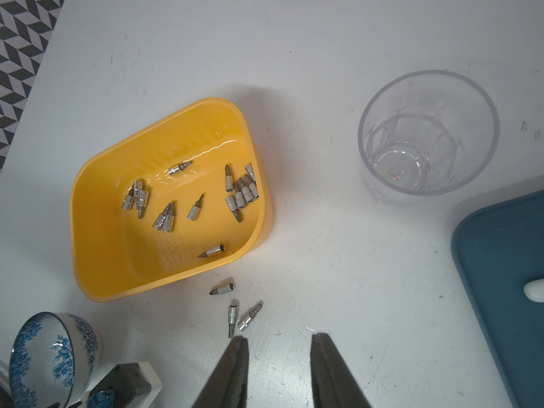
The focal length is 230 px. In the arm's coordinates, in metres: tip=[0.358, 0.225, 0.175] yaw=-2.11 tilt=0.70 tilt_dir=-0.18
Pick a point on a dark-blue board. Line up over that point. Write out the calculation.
Dark-blue board: pixel (516, 281)
Spot straight below the gripper: (305, 288)
Gap right in the image ≈ 0.179 m
Gap up in the image ≈ 0.014 m
Image right, in the arm's axes = (cos(yaw), sin(yaw)) = (cos(-2.11), sin(-2.11)) = (-0.513, -0.858)
Image up, in the arm's axes = (-sin(yaw), cos(yaw)) = (0.858, -0.513)
Move = gap right × image right + gap up × image up = 0.179 × (-0.513, -0.858) + 0.014 × (0.858, -0.513) = (-0.080, -0.161) m
Target = tip + move = (0.358, 0.225) + (-0.080, -0.161) = (0.278, 0.064) m
Length of the move = √((-0.080)² + (-0.161)²) = 0.180 m
Lined up already (within 0.02 m)? 0.180 ≥ 0.02, so no
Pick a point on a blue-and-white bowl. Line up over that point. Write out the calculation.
Blue-and-white bowl: pixel (40, 352)
Spot straight below the gripper: (305, 288)
Gap right in the image ≈ -0.343 m
Gap up in the image ≈ -0.087 m
Image right, in the arm's axes = (cos(yaw), sin(yaw)) = (cos(-2.11), sin(-2.11)) = (-0.513, -0.858)
Image up, in the arm's axes = (-sin(yaw), cos(yaw)) = (0.858, -0.513)
Move = gap right × image right + gap up × image up = -0.343 × (-0.513, -0.858) + (-0.087) × (0.858, -0.513) = (0.101, 0.339) m
Target = tip + move = (0.358, 0.225) + (0.101, 0.339) = (0.459, 0.564) m
Length of the move = √(0.101² + 0.339²) = 0.354 m
Lined up already (within 0.02 m)? 0.354 ≥ 0.02, so no
